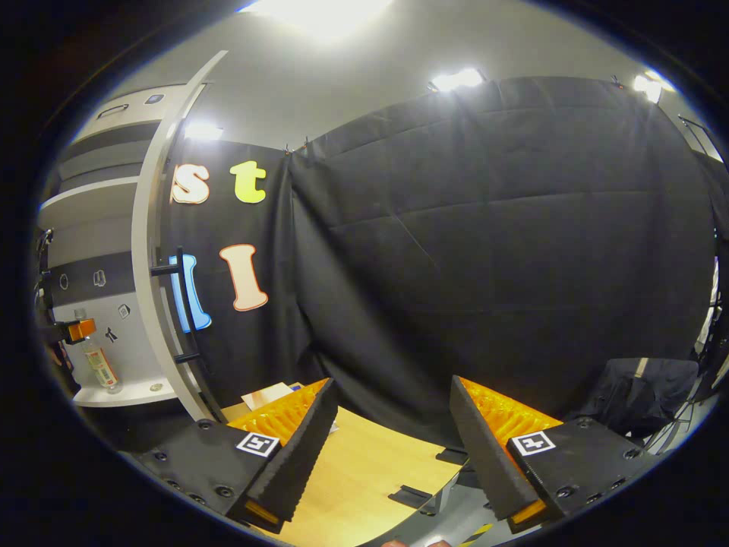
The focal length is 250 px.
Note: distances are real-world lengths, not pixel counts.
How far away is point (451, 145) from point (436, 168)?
113 millimetres

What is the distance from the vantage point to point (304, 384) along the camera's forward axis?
1030mm

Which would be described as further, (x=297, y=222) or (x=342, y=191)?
(x=297, y=222)

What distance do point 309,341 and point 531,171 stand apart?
1.16 metres

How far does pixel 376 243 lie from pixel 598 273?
73.5cm

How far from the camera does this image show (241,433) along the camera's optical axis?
0.219 ft

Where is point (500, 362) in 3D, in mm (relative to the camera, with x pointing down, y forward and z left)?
(314, 613, -416)

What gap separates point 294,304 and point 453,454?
0.93 m

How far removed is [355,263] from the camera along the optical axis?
91.1 cm

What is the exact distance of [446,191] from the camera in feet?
2.24

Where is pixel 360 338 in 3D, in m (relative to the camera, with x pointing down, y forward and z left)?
(0.292, 0.926, 0.020)

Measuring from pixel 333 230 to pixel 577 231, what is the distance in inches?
34.03

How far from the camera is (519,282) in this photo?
573 mm

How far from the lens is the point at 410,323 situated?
2.618 feet

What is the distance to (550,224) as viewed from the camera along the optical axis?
0.51 meters

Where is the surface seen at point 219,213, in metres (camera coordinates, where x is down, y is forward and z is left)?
(-0.293, 0.885, 0.637)

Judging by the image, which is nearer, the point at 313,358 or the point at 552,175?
the point at 552,175

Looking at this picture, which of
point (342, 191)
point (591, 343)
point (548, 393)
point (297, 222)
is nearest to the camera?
point (591, 343)

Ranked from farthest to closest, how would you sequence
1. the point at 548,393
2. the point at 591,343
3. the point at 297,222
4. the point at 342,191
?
the point at 297,222, the point at 342,191, the point at 548,393, the point at 591,343

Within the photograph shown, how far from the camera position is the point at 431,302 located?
0.74 meters

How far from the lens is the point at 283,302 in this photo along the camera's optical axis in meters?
1.07

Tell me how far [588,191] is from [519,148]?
26.0cm

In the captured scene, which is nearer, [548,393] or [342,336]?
[548,393]
